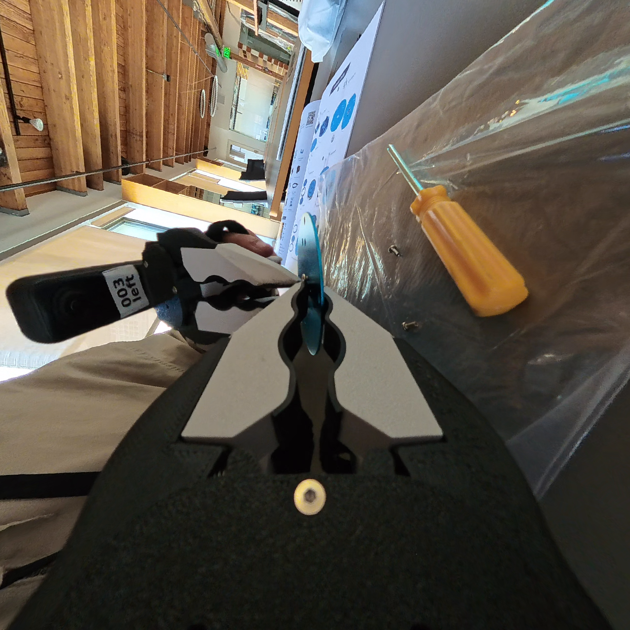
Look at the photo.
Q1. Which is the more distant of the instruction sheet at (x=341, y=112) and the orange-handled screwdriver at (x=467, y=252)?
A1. the instruction sheet

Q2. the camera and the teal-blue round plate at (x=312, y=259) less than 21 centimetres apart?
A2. yes

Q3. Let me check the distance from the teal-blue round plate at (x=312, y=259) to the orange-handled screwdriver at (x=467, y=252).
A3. 6.5 centimetres

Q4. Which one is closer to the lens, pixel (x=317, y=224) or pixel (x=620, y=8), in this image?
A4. pixel (x=620, y=8)

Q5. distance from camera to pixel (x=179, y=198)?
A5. 432.1 centimetres

